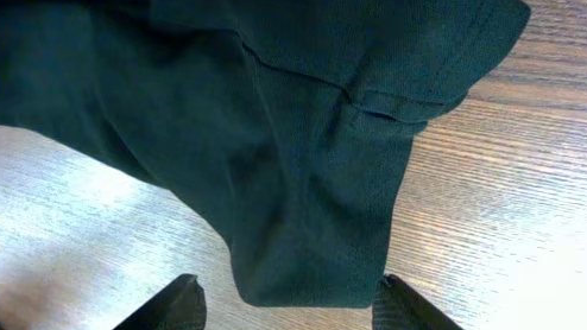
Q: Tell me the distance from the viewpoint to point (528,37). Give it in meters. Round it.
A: Depth: 0.16 m.
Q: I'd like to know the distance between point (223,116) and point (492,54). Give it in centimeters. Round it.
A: 13 cm or so.
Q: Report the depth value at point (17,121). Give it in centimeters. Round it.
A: Somewhere near 29 cm.
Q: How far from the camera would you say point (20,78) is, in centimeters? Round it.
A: It's 27 cm away.
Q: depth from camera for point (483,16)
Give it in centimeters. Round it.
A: It's 16 cm away.
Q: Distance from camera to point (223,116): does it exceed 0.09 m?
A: yes
